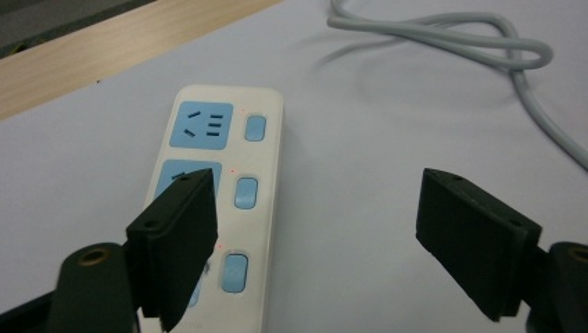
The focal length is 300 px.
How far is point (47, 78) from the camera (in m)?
0.273
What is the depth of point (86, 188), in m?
0.200
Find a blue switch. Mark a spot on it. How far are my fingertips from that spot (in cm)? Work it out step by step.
Where the fingertips would meet: pixel (319, 186), depth ~ 11.4 cm
Blue switch: pixel (236, 260), depth ~ 15.2 cm
Ahead = object depth - fingertip depth = 15.2 - 11.4 = 3.8 cm
Right of the fingertips ~ -3.9 cm
Down from the fingertips ~ 4.0 cm
Distance = sqrt(ahead**2 + right**2 + down**2) = sqrt(3.8**2 + (-3.9)**2 + 4.0**2) = 6.8 cm
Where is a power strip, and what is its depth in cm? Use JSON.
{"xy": [223, 133], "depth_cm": 18.4}
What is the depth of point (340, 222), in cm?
19.1
